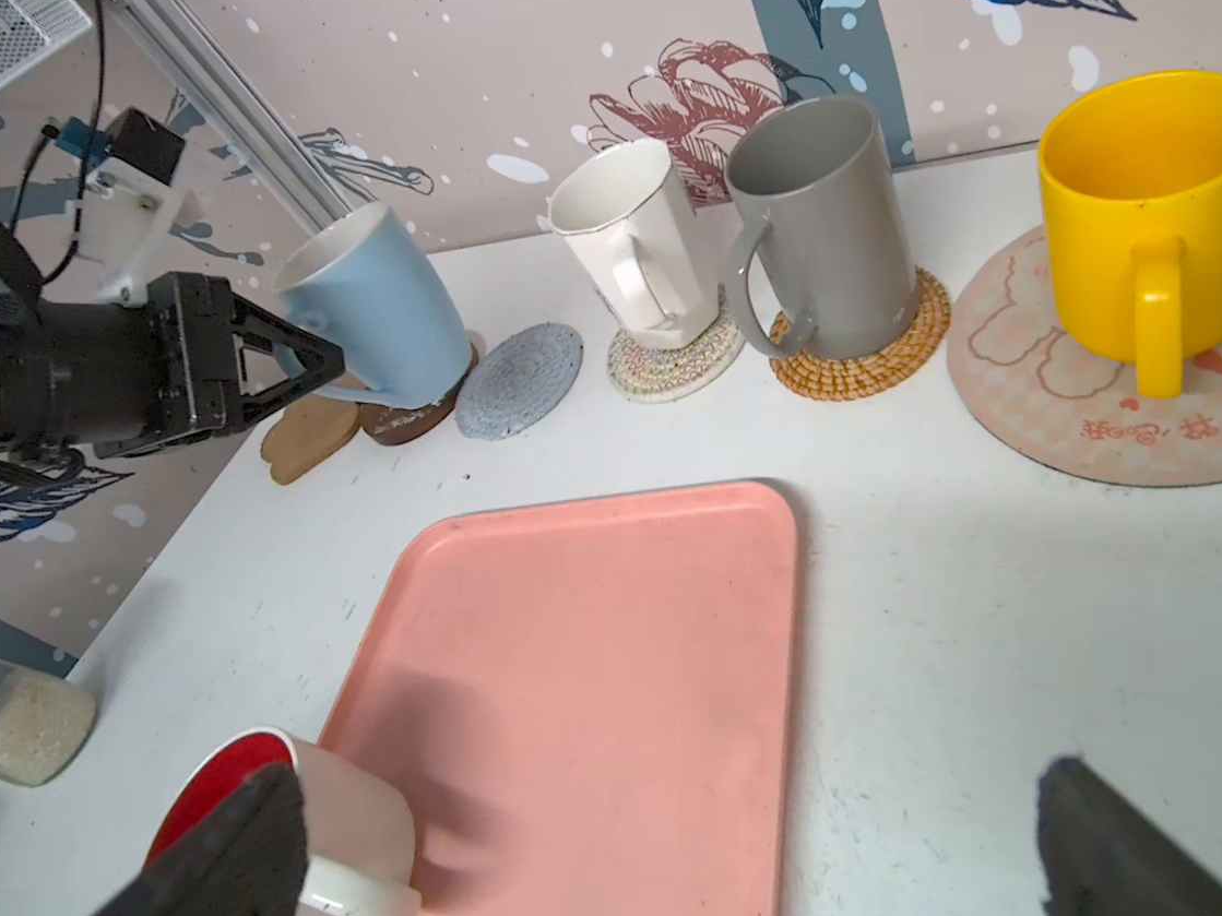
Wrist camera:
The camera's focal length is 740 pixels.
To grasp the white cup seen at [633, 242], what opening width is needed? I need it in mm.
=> The white cup seen at [633, 242]: about 70 mm.
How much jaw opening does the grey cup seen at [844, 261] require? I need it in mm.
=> Approximately 89 mm.
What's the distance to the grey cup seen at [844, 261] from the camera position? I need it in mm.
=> I'd estimate 377 mm.
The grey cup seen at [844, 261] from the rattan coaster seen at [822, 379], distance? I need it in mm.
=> Estimated: 74 mm.
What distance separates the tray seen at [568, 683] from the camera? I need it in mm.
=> Roughly 372 mm from the viewpoint.
